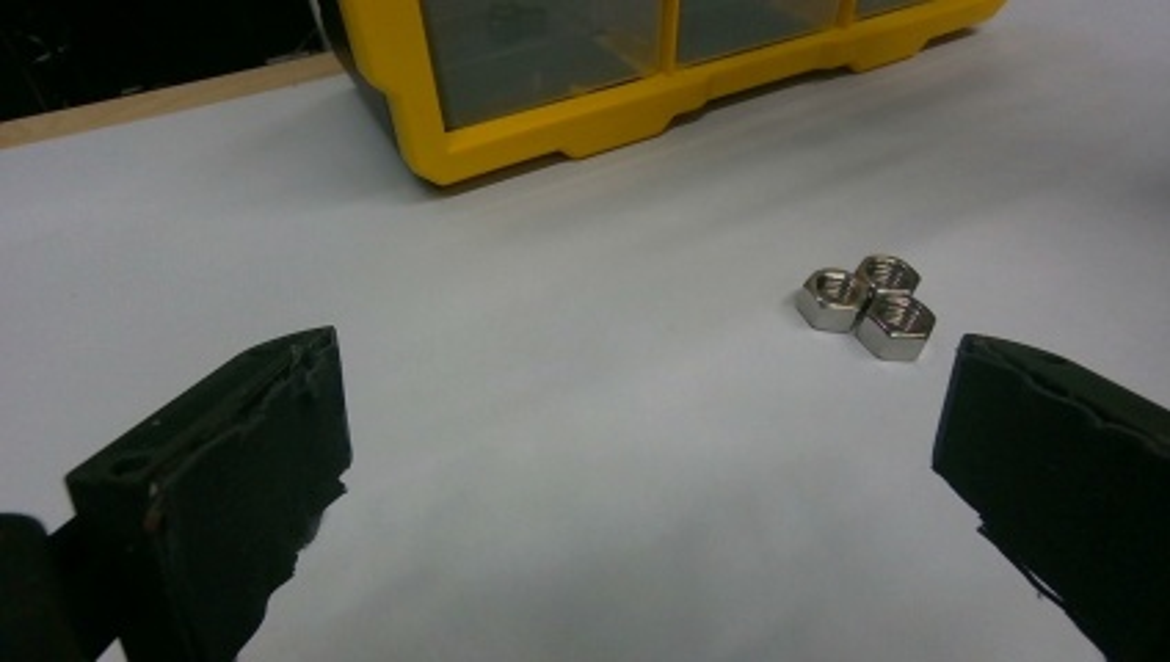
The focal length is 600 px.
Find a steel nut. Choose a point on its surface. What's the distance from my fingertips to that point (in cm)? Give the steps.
Where the fingertips would meet: at (635, 371), depth ≈ 11.4 cm
Steel nut: at (895, 326), depth ≈ 19.6 cm
Forward = object depth - fingertip depth = 19.6 - 11.4 = 8.2 cm
Right of the fingertips ≈ 9.2 cm
Down from the fingertips ≈ -0.9 cm
Distance = sqrt(forward^2 + right^2 + down^2) = sqrt(8.2^2 + 9.2^2 + (-0.9)^2) = 12.4 cm
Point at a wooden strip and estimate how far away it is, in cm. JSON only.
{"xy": [191, 95], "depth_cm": 35.6}
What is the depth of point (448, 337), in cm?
21.4
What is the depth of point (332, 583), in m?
0.15
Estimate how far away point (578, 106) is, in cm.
28.2
